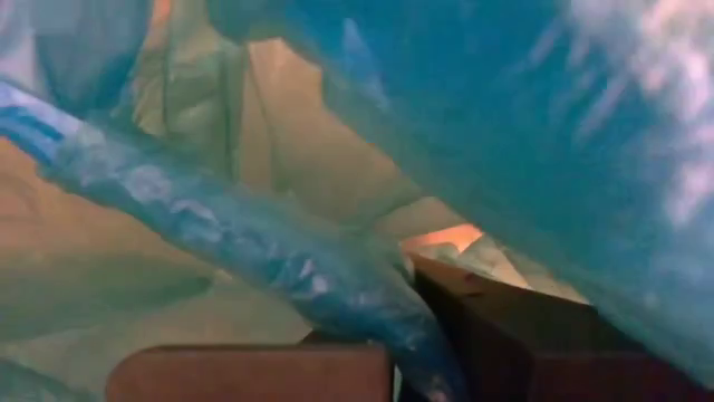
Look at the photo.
How far into the scene is the point at (182, 379), counting from the camera (millimetres)? Just the number. 37
Give me the depth of the point at (132, 366). Use millimetres. Just the number. 38
Distance between the point at (132, 366) and the point at (194, 384) please
Use millimetres. Just the number. 7
The point at (340, 373) from the point at (182, 379), distance (millimetres)? Just the number. 17
